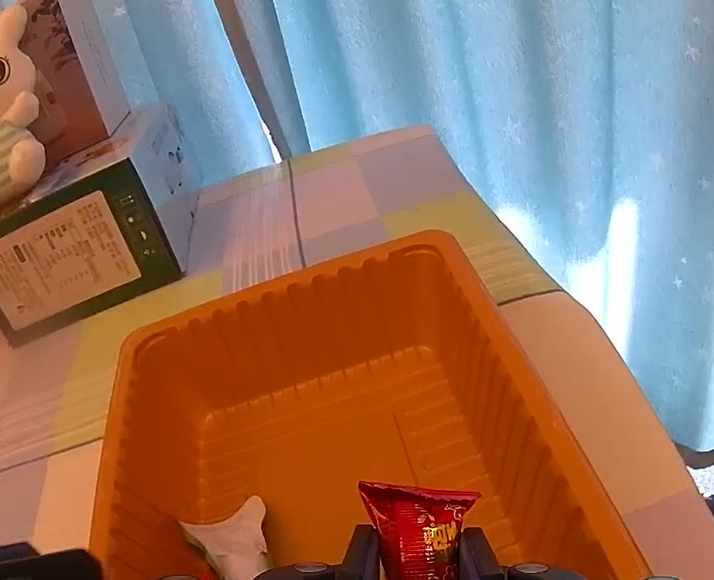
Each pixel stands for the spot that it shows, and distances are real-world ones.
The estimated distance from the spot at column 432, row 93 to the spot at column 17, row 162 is 48.7 centimetres.
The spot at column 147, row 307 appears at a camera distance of 52.2 centimetres.
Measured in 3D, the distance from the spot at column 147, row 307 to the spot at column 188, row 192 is 18.3 centimetres.
